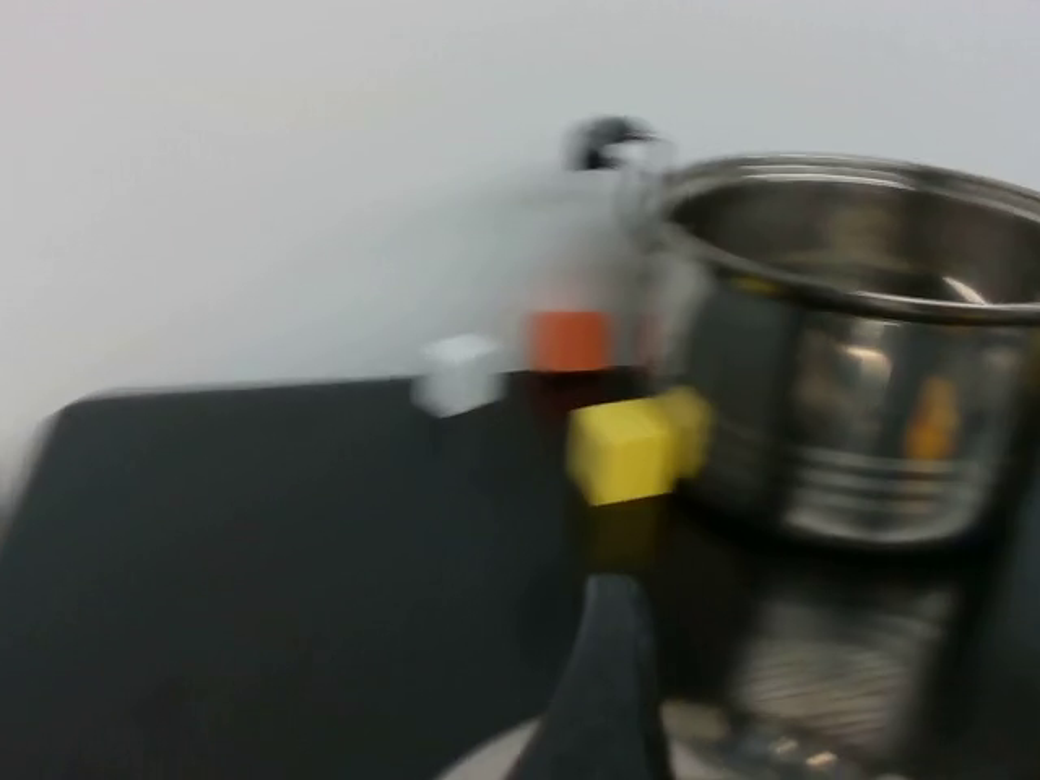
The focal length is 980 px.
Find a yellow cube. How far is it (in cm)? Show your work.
Position in the image: (623, 442)
Opposite edges: (614, 404), (627, 499)
Size in the image = √((627 - 614)² + (499 - 404)²) = 96 px
True size ≈ 5.1 cm
Distance = focal length · true size / size in the image = 980 · 5.1 / 96 = 52.1 cm
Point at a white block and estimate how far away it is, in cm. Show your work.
Position in the image: (460, 381)
Opposite edges: (418, 378), (501, 373)
Size in the image = √((501 - 418)² + (378 - 373)²) = 83 px
True size ≈ 5.0 cm
Distance = focal length · true size / size in the image = 980 · 5.0 / 83 = 59.0 cm
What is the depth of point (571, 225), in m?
0.590
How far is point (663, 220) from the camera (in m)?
0.481
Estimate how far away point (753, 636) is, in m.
0.410
